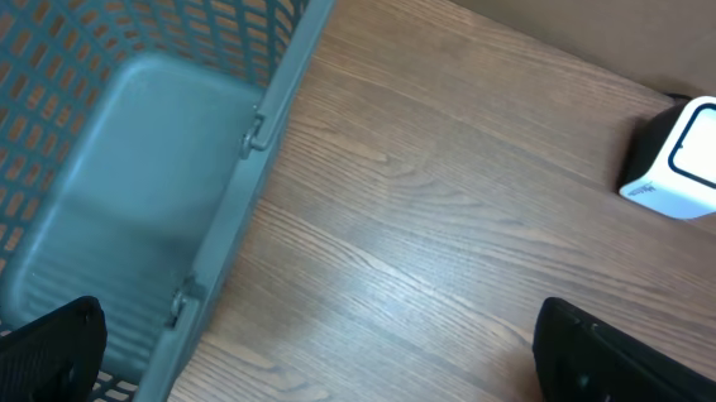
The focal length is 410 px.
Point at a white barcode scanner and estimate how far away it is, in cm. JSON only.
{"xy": [669, 170], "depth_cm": 46.5}
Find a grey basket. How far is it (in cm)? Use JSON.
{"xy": [106, 61], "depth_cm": 50.0}
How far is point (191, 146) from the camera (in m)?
0.513
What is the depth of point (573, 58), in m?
0.569
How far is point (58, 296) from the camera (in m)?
0.468
